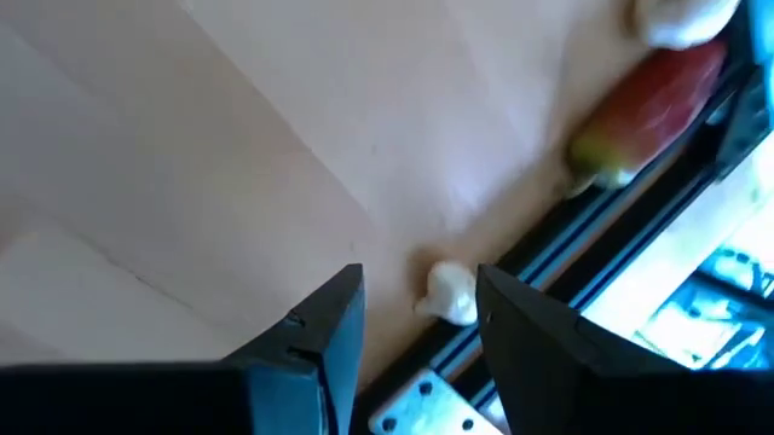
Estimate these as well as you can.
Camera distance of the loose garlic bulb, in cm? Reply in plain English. Looks like 22.6 cm.
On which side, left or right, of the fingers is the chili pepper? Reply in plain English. It's right for the chili pepper.
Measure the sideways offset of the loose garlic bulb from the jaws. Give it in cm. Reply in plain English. Approximately 2.6 cm to the right.
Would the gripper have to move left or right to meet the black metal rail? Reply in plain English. The answer is right.
